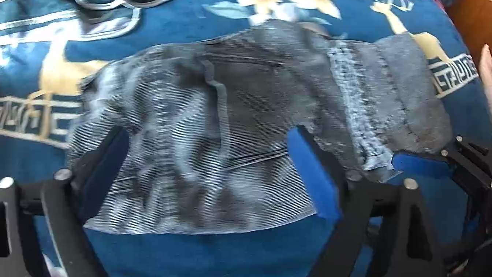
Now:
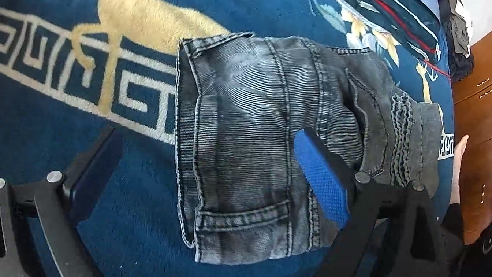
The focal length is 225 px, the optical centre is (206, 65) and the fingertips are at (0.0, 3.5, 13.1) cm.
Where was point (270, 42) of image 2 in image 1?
[122, 62]
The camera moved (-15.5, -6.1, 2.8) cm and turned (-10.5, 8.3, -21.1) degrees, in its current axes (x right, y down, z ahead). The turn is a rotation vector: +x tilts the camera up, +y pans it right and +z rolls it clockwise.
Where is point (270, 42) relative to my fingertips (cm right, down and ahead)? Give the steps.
Match in image 1: (122, 62)
Lens distortion: small
With the camera's turn undone = (122, 62) rotated by (10.5, -8.3, 21.1) degrees = (95, -20)
Shift in x = 95 - 270 = -175 px
Pixels from centre = 95 - 206 = -111 px
Depth = (focal length * move right - pixels from centre * move ahead) / shift = (225 * (-15.5) - (-111) * 2.8) / (-175) = (-3487.5 - (-310.8)) / (-175) = -3176.7 / (-175) = 18.2 cm
Right of the camera = (x - centre x) * depth / focal length = (270 - 206) * 18.2 / 225 = 5.2 cm
Down from the camera = (y - centre y) * depth / focal length = (42 - 65) * 18.2 / 225 = -1.9 cm
Offset = (right, down, depth) - fingertips = (5.2, -1.9, 18.2) - (0.0, 3.5, 13.1) = (5.2, -5.4, 5.1) cm
Between the fingers? no
